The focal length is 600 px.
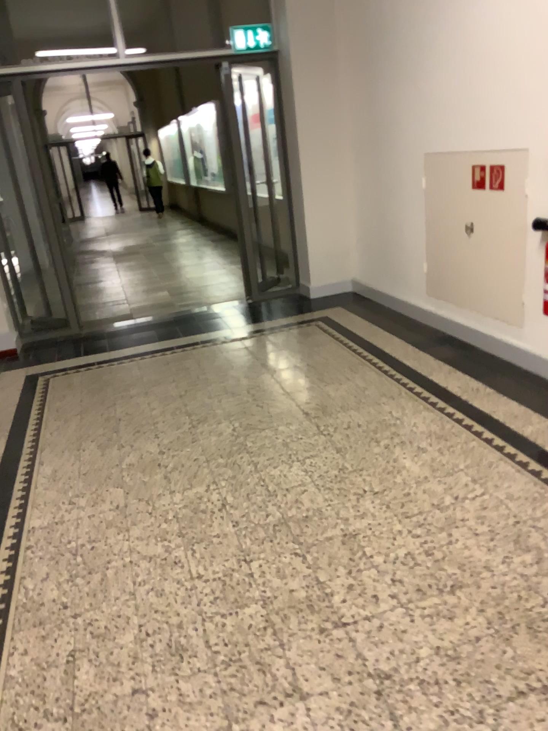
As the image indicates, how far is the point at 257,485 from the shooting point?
2.63m

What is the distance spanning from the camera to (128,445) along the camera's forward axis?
315 cm

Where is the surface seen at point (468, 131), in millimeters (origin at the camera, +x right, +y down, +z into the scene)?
(1170, -1354, 3580)

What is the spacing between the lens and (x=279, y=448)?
294 cm

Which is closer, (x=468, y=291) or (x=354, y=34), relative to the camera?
(x=468, y=291)

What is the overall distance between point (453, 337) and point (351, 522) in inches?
87.7

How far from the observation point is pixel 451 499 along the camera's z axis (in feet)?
7.75

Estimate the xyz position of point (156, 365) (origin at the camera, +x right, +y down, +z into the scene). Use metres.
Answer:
(-0.84, 0.06, 4.32)

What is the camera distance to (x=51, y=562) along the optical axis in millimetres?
2287

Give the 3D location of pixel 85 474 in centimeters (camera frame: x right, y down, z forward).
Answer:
(-91, 57, 291)

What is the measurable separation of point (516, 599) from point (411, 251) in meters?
3.14

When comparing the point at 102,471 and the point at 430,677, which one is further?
the point at 102,471

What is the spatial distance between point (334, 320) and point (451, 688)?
3583mm

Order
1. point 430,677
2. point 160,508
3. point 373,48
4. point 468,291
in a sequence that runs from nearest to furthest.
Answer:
point 430,677
point 160,508
point 468,291
point 373,48

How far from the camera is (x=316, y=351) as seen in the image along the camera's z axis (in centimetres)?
425

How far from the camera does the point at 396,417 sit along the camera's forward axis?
10.2 feet

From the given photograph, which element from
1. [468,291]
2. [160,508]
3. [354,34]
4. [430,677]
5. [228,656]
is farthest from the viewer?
[354,34]

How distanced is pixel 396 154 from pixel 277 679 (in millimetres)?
3802

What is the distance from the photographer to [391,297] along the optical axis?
4980mm

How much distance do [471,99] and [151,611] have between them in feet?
10.6

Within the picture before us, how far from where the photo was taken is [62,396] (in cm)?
393

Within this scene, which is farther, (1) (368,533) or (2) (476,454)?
(2) (476,454)

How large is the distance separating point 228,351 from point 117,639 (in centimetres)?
276
